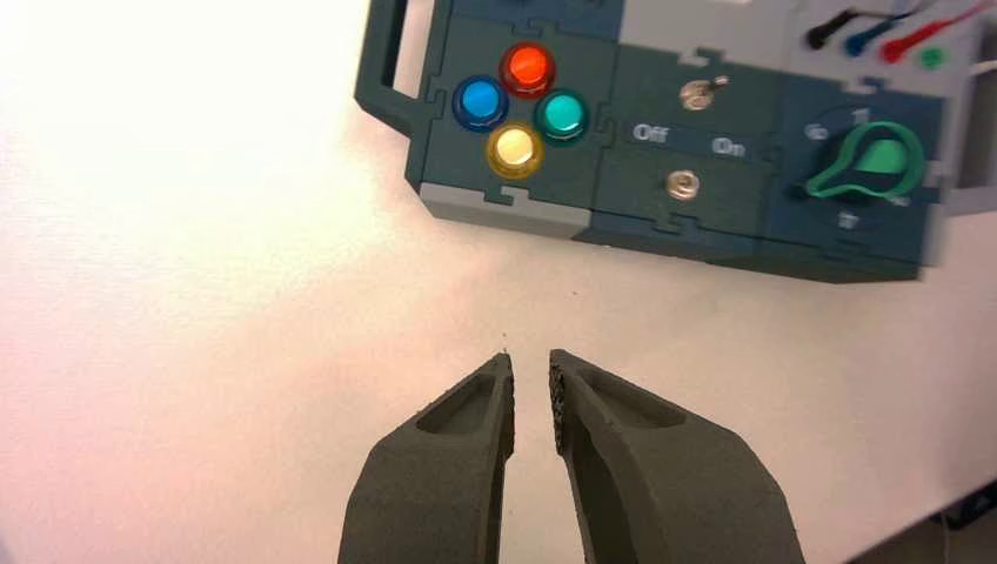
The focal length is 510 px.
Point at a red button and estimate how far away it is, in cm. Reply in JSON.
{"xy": [528, 61], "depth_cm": 28.7}
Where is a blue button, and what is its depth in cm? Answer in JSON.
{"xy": [479, 94], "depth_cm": 28.6}
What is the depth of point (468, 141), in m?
0.294
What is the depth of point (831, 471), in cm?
38.3
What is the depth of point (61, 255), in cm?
37.7
